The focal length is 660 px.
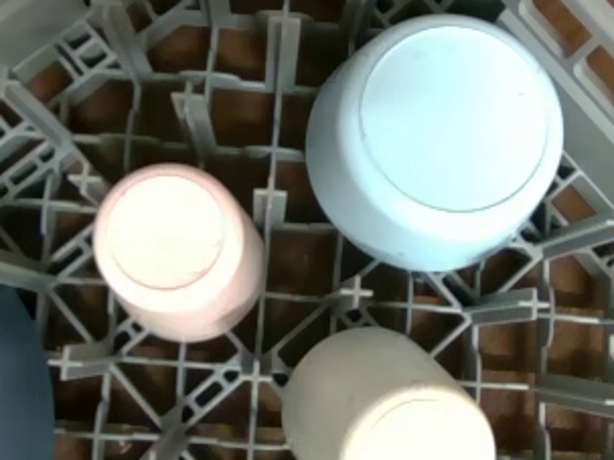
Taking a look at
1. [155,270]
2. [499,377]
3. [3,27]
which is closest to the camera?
[155,270]

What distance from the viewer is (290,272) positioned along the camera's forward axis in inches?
13.86

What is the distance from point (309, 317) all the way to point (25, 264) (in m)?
0.138

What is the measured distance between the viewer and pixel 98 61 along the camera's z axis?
36.0 centimetres

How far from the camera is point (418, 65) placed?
28.1cm

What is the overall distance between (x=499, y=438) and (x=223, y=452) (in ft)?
0.477

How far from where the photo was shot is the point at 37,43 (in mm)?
345

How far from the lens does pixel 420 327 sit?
0.347 metres

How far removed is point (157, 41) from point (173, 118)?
0.046 m

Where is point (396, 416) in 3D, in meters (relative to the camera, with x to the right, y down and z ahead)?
(0.031, 0.064, 0.224)

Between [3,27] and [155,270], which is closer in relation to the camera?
[155,270]

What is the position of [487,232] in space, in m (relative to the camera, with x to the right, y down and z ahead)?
(0.076, 0.001, 0.278)

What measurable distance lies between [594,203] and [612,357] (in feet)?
0.278

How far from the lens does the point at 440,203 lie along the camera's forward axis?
0.272m

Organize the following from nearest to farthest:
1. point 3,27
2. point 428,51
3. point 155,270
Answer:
1. point 155,270
2. point 428,51
3. point 3,27

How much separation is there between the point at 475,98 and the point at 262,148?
116mm

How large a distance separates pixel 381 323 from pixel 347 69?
0.132 metres

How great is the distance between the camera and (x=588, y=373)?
353 mm

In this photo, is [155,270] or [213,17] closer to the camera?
[155,270]

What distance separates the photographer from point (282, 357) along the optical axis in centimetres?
33.5

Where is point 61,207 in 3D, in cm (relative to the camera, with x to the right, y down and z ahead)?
(-12.5, -1.1, 33.5)

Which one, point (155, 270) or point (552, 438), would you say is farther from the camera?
point (552, 438)

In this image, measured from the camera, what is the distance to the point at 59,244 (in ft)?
1.122
